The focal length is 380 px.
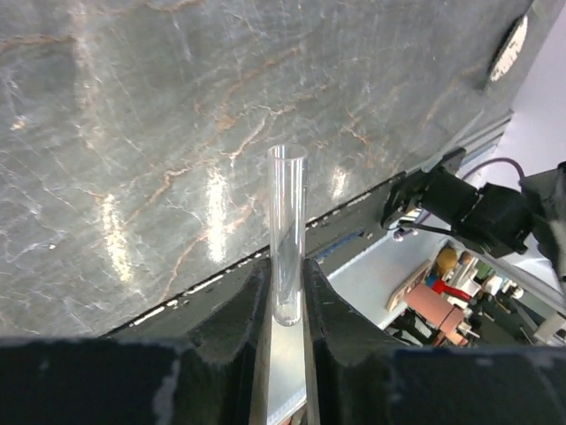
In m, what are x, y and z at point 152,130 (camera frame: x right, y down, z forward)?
(-0.068, -0.043, 0.202)

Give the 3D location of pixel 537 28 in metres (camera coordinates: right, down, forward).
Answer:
(0.365, -0.264, 0.535)

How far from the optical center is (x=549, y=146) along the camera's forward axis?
2.245ft

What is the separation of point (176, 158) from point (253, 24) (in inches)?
3.36

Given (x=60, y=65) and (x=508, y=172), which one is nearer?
(x=60, y=65)

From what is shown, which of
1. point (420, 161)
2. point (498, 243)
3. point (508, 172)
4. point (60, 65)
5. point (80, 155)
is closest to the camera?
point (60, 65)

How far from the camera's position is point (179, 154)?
0.222 metres

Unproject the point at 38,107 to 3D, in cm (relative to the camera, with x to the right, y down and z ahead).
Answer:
(-10.0, -4.3, 15.8)

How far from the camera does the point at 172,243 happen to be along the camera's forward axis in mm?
260

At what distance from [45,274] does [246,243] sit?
5.99 inches

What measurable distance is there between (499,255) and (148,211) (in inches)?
17.14

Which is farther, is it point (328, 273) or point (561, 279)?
point (328, 273)

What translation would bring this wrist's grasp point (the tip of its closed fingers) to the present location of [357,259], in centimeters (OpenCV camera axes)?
(10.5, 4.8, 39.3)

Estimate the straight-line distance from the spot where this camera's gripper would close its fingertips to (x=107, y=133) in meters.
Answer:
0.110

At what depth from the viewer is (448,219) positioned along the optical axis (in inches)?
20.27

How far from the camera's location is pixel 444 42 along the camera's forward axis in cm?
36.7

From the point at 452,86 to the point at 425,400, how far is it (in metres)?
0.477

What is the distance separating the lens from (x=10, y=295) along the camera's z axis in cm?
19.8

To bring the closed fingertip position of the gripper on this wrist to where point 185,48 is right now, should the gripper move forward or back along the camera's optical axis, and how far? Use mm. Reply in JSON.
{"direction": "forward", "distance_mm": 39}

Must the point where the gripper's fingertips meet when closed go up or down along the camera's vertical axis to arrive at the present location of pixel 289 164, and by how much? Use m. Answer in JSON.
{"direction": "up", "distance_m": 0.034}

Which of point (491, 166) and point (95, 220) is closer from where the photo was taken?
point (95, 220)

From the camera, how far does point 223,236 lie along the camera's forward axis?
29.6 centimetres

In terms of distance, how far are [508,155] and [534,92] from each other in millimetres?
131

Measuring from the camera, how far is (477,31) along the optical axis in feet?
1.325

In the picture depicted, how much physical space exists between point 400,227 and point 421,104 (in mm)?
233

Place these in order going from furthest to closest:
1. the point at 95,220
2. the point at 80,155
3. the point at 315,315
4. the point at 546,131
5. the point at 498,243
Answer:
the point at 546,131 → the point at 498,243 → the point at 95,220 → the point at 80,155 → the point at 315,315

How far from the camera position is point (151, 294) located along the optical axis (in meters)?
0.274
